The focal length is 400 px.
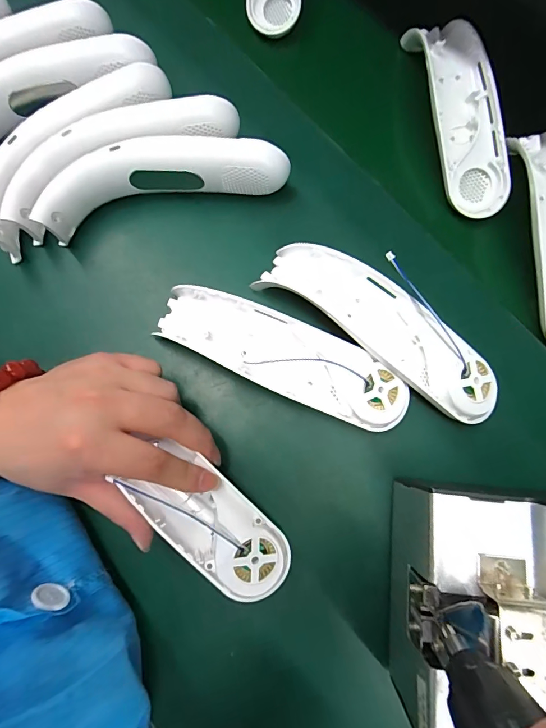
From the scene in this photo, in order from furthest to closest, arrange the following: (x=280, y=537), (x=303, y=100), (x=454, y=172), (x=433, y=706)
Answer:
(x=303, y=100)
(x=454, y=172)
(x=280, y=537)
(x=433, y=706)

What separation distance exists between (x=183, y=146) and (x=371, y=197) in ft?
0.546

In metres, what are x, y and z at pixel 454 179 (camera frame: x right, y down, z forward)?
(0.156, -0.158, 0.333)

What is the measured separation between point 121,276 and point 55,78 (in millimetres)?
174

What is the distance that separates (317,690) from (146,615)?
4.92 inches

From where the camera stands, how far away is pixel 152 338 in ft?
1.061

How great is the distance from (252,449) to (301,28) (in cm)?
41.1

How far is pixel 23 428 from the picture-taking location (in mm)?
226

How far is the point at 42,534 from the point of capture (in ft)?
0.819

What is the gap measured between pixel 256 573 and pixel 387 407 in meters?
0.141

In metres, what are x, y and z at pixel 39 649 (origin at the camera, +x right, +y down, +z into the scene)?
(-0.120, 0.146, 0.208)

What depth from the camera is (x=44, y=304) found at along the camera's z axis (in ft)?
1.123

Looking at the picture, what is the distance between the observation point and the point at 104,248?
345mm

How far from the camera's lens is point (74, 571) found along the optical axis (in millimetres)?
253

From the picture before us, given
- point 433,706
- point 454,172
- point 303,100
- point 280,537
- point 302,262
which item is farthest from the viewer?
point 303,100

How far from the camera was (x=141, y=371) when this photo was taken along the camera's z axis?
0.264m

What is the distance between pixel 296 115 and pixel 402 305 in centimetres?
22.9

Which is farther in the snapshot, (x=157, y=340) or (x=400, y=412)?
(x=157, y=340)

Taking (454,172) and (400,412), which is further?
(454,172)

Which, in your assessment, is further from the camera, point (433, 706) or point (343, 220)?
point (343, 220)

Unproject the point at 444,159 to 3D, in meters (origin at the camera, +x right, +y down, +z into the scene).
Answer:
(0.146, -0.174, 0.329)

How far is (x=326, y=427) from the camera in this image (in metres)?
0.301

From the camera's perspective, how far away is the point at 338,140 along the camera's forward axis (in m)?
0.361
